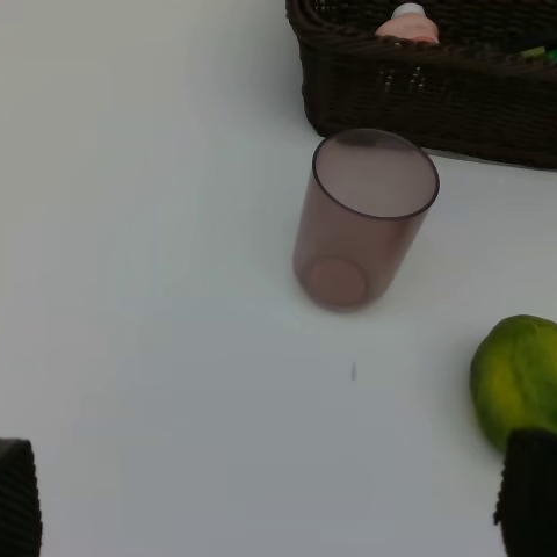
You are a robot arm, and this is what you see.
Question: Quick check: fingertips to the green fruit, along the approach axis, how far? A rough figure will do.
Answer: 21 cm.

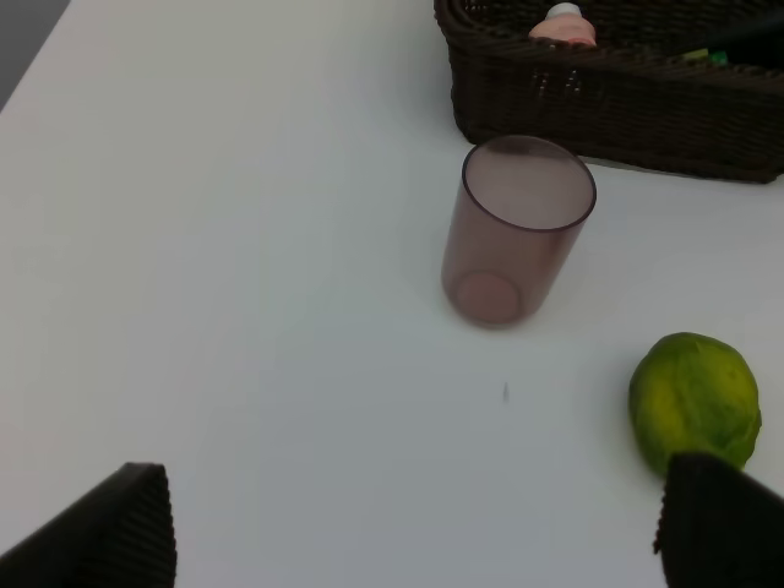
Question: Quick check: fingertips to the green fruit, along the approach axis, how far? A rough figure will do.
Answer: 21 cm.

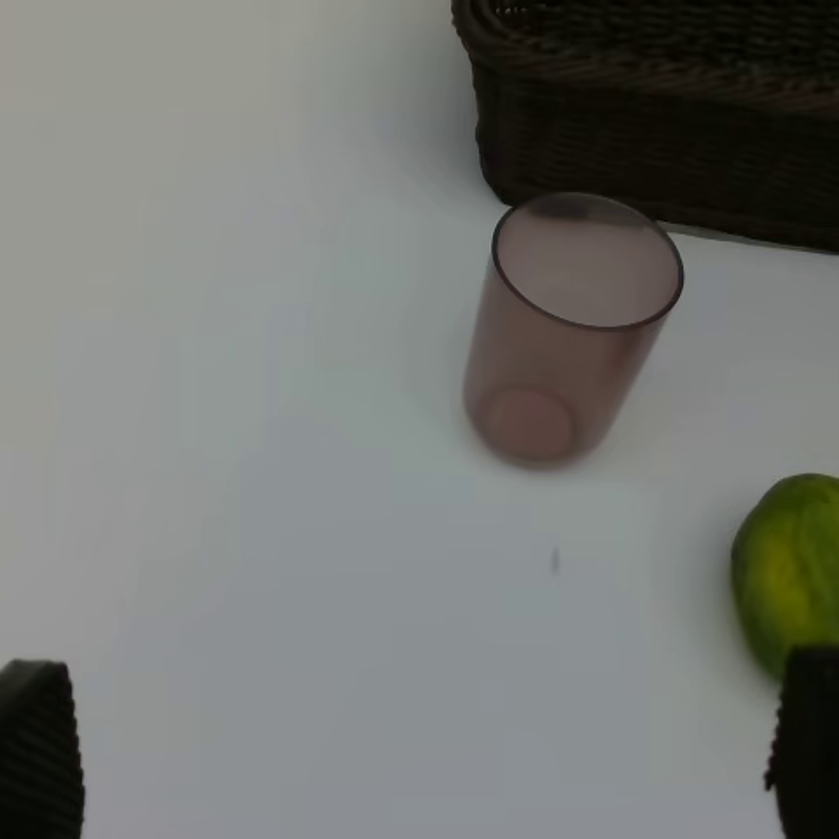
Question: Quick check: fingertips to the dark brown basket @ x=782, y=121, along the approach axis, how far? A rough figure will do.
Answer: 37 cm.

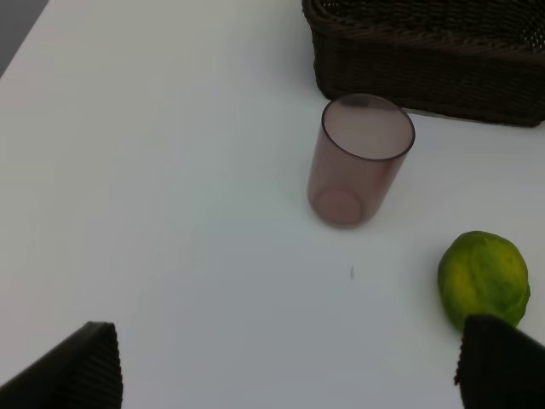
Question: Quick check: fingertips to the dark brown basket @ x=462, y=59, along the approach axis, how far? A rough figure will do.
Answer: 37 cm.

